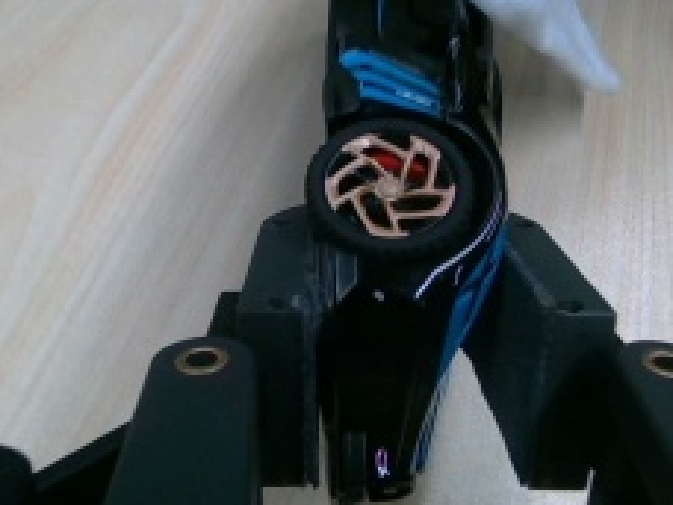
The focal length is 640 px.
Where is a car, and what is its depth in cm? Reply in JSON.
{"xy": [405, 205], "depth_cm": 7.8}
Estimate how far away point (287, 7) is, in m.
0.199
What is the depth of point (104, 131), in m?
0.170
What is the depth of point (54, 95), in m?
0.177
